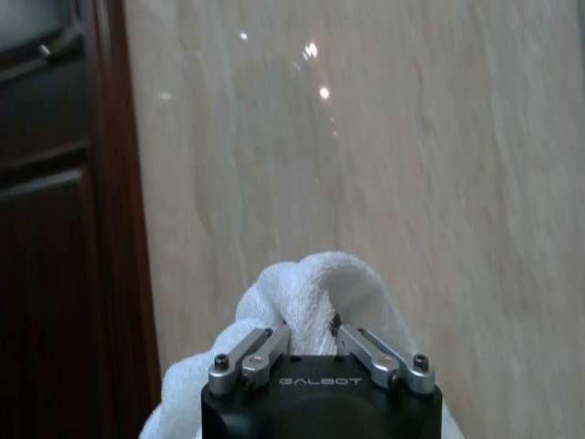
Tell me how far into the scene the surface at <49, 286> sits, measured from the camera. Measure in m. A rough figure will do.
0.54 m
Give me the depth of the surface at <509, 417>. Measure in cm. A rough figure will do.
31 cm
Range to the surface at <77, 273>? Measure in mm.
525 mm
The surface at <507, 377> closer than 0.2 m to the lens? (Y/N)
N
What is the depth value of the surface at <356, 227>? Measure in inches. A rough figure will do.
14 in
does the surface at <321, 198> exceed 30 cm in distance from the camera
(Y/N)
Y
